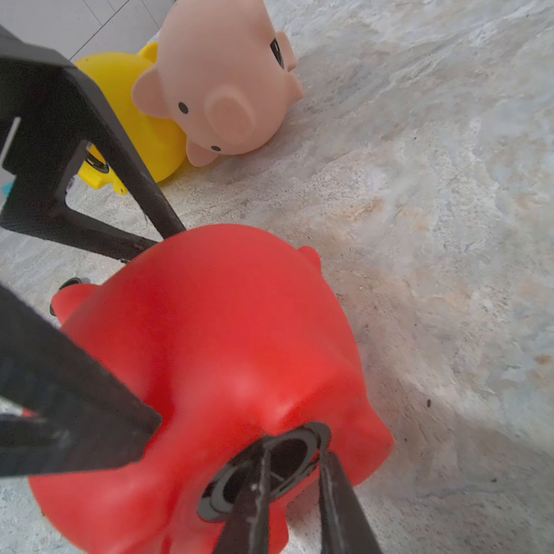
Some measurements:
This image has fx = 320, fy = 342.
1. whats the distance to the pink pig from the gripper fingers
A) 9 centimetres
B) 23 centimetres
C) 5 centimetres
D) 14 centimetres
B
